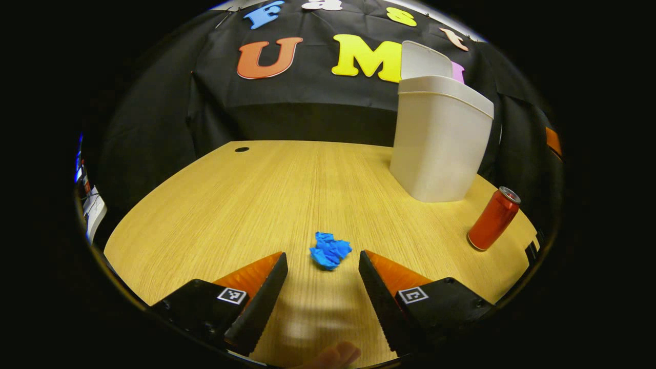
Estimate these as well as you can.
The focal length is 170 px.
estimated 3D distance, the surface at x=243, y=85 to the crumpled blue paper ball at x=330, y=250: 77.3 cm.
estimated 3D distance, the white plastic desktop garbage bin at x=438, y=146 to the light wooden desktop at x=246, y=205: 36.5 cm.
estimated 3D distance, the surface at x=238, y=109 to the surface at x=248, y=296: 76.1 cm.
estimated 3D distance, the surface at x=452, y=156 to the surface at x=348, y=256: 27.9 cm.
estimated 3D distance, the surface at x=242, y=161 to the surface at x=330, y=310: 46.4 cm.
nearer the camera, the light wooden desktop at x=246, y=205 or the crumpled blue paper ball at x=330, y=250: The crumpled blue paper ball.
lens-to-white plastic desktop garbage bin at x=438, y=146 distance: 23.9 cm.
which farther the surface at x=452, y=156 or the surface at x=248, y=296: The surface at x=452, y=156.
